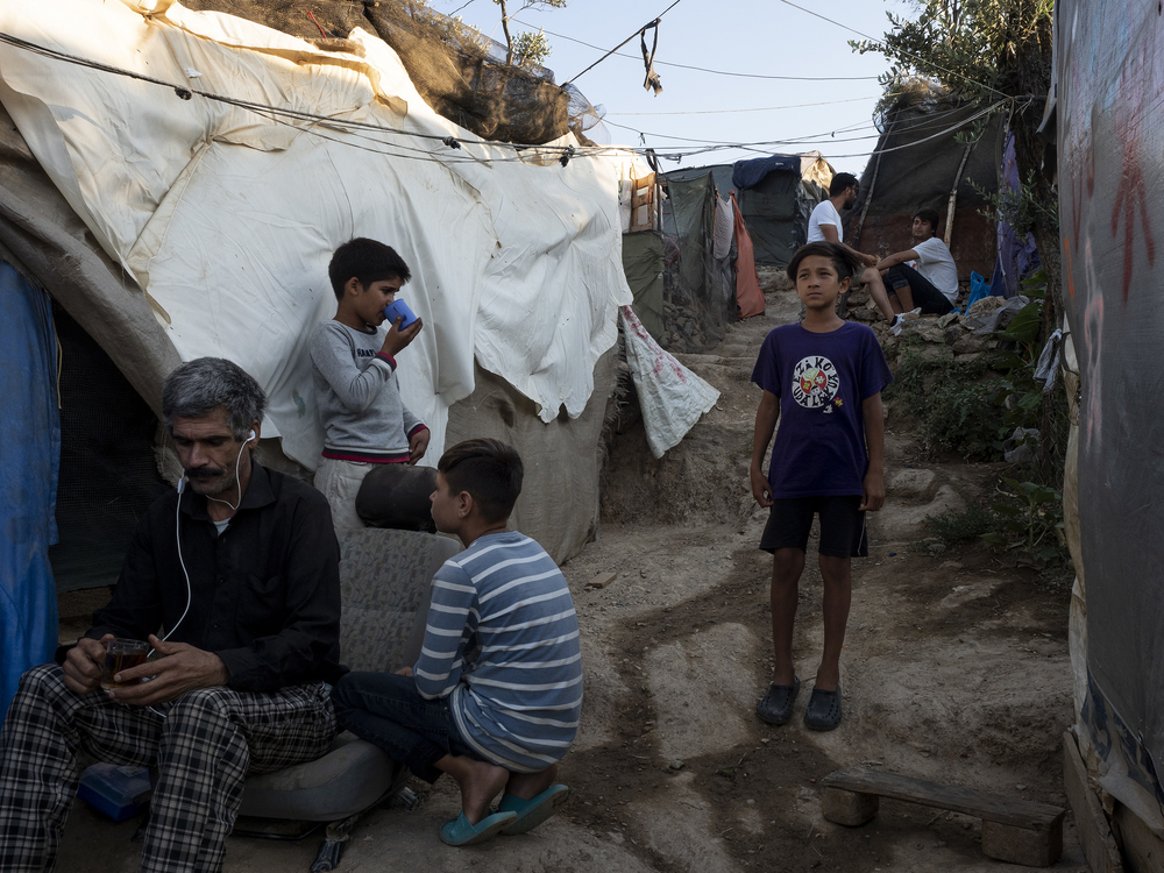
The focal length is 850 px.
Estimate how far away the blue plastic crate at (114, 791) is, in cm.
237.7
